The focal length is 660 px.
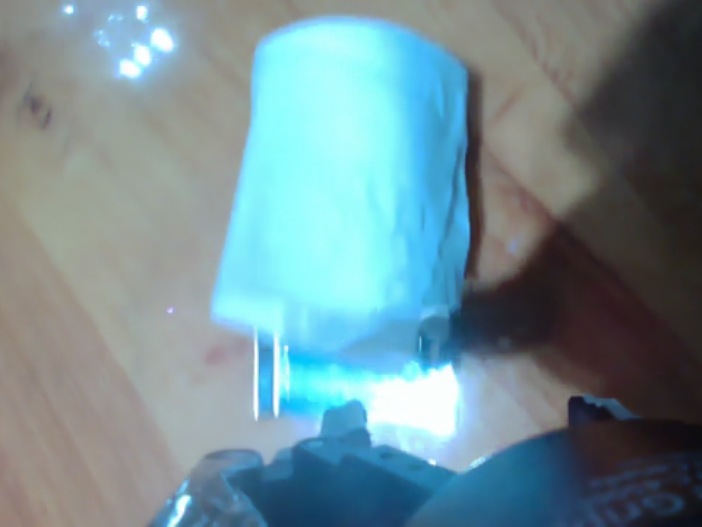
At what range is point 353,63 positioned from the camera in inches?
9.21

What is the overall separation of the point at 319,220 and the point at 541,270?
148 mm

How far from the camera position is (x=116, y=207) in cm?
36.9

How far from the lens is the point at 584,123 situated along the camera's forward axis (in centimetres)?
32.9

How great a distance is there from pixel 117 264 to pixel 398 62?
20.8 centimetres

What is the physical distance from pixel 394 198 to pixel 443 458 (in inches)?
6.31

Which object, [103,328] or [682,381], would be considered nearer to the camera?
[682,381]

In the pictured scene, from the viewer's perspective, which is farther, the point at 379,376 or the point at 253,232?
the point at 379,376

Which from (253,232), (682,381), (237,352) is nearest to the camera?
(253,232)

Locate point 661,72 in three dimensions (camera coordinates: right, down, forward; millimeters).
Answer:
(151, -93, 324)

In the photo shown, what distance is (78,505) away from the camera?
0.365 m

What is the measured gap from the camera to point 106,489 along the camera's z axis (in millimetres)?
363

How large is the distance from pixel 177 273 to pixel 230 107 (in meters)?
0.094

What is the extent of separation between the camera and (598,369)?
323 mm

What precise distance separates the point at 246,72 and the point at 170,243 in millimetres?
102

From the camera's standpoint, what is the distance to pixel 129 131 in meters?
0.369

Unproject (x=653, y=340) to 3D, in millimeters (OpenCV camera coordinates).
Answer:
(146, 37, 320)

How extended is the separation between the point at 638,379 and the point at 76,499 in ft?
0.992

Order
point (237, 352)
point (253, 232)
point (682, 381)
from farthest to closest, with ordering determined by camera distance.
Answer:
point (237, 352) > point (682, 381) > point (253, 232)

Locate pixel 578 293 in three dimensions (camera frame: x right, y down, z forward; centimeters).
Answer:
(11.2, 1.5, 32.7)

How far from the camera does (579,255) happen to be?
0.327 metres

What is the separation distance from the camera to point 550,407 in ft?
1.072
